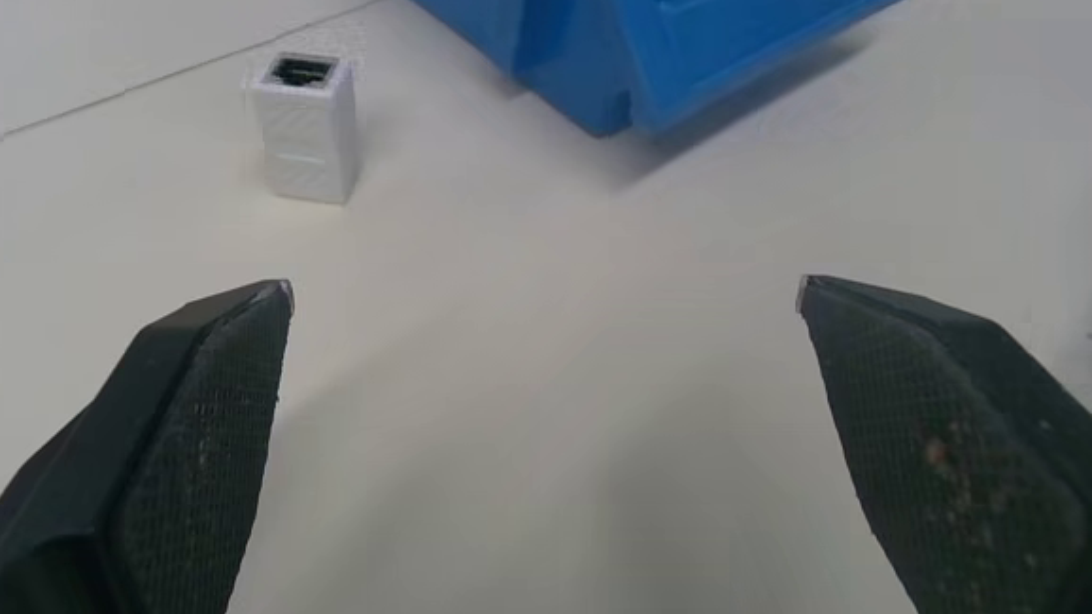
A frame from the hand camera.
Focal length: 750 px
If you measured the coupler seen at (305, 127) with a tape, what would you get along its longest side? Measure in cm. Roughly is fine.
End to end, the coupler seen at (305, 127) spans about 4 cm.

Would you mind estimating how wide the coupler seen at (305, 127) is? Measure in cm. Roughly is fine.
The coupler seen at (305, 127) is approximately 2 cm in width.

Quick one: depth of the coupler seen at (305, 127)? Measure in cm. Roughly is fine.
The picture puts the coupler seen at (305, 127) at a depth of 18 cm.

